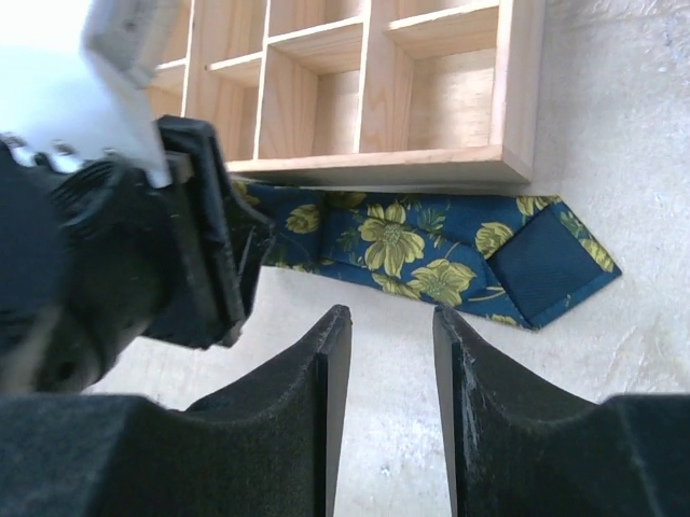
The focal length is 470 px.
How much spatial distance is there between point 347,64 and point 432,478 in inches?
10.42

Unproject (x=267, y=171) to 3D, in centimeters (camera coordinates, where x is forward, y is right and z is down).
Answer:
(28.8, -4.5, -5.2)

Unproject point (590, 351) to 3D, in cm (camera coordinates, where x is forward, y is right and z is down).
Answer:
(22.0, 12.2, 4.7)

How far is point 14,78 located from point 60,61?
1.7 centimetres

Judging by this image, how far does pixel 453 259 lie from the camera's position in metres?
0.25

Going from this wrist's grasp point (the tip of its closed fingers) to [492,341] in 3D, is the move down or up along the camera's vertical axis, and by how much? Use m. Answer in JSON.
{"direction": "down", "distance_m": 0.028}

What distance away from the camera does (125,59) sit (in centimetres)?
14.8

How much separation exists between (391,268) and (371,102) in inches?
3.68

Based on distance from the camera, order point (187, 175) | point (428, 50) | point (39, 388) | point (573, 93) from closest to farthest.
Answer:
point (39, 388) → point (187, 175) → point (573, 93) → point (428, 50)

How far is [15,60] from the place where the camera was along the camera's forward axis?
0.14 m

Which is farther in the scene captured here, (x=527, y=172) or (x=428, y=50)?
(x=428, y=50)

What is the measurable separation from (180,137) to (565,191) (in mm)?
182

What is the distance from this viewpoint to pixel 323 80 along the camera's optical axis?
1.091 ft

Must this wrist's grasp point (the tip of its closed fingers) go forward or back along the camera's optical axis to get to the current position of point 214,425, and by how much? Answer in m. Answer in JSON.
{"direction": "back", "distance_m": 0.105}

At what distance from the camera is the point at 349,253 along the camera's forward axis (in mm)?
297

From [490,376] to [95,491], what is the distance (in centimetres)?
6.9

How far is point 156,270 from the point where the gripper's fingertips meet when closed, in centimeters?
9.0

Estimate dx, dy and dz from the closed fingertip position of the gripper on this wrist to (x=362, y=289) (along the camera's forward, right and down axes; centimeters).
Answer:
(15.6, -0.3, 0.2)

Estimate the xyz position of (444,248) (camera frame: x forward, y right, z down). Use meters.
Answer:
(0.257, 0.056, -0.006)

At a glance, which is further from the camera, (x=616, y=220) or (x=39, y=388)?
(x=616, y=220)

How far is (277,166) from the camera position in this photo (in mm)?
279

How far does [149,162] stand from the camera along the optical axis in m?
0.16

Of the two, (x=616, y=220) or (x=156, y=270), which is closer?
(x=156, y=270)

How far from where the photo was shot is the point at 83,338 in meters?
0.15

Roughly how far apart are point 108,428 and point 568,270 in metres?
0.23

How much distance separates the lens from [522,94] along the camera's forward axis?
22.0 centimetres

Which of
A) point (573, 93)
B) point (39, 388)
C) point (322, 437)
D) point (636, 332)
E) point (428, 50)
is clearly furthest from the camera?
point (428, 50)
